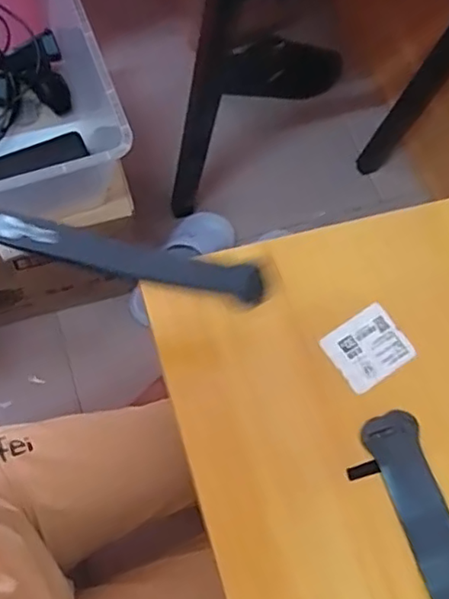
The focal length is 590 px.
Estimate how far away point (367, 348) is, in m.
0.442
